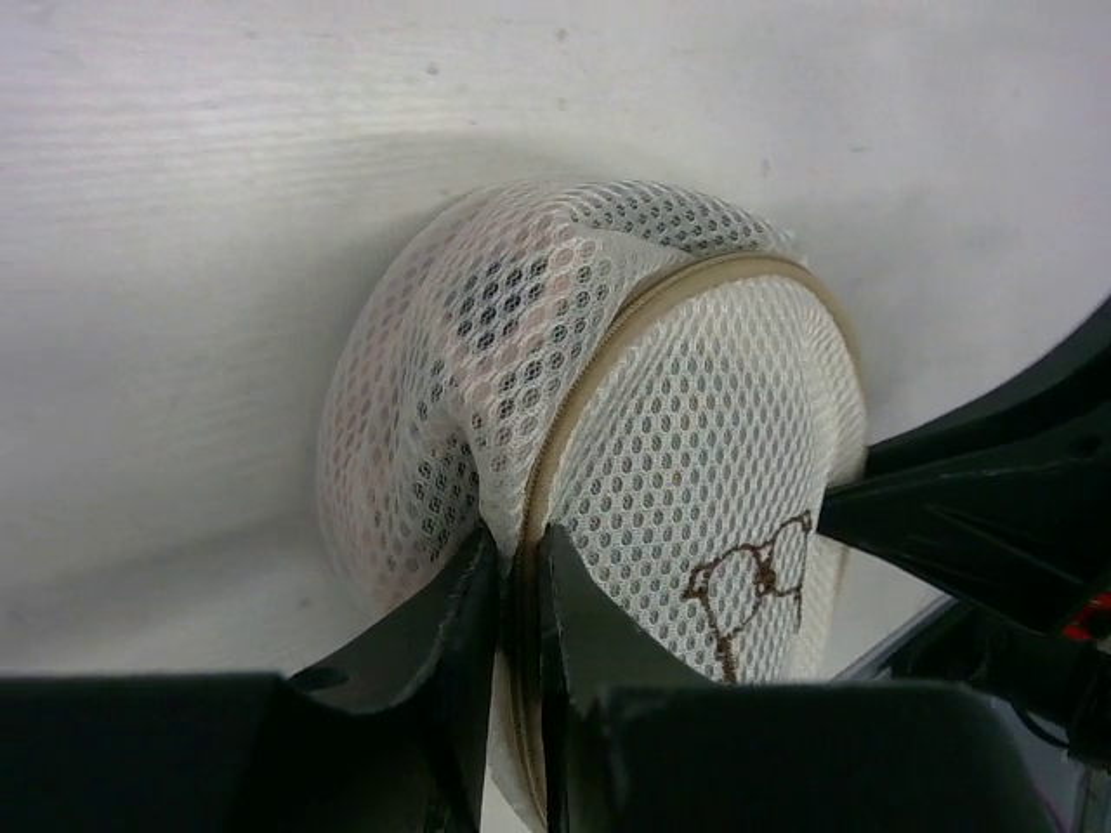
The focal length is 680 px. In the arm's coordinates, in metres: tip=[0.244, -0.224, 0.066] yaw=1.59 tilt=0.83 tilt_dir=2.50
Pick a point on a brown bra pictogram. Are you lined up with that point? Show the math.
Brown bra pictogram: pixel (766, 580)
Where the gripper would land, going straight down: (416, 467)
Error right in the image ≈ 0.080 m
Error up in the image ≈ -0.032 m
Image right, in the arm's axes = (cos(yaw), sin(yaw)) = (cos(1.59), sin(1.59)) = (-0.019, 1.000)
Image up, in the arm's axes = (-sin(yaw), cos(yaw)) = (-1.000, -0.019)
Move = error right × image right + error up × image up = 0.080 × (-0.019, 1.000) + (-0.032) × (-1.000, -0.019) = (0.030, 0.081) m
New position = tip + move = (0.244, -0.224) + (0.030, 0.081) = (0.274, -0.143) m
Distance to move = √(0.030² + 0.081²) = 0.086 m
Lined up (within 0.02 m)? 0.086 ≥ 0.02, so no
